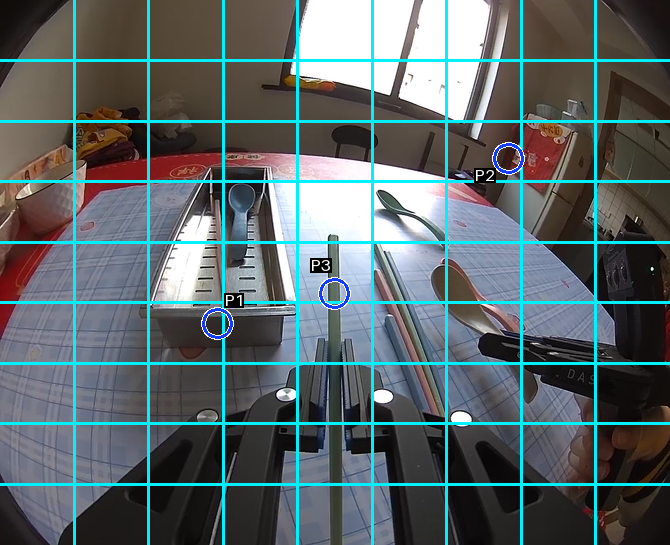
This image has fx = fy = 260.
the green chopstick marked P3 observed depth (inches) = 5.1
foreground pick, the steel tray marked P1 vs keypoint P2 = steel tray marked P1
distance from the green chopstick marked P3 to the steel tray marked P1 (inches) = 2.9
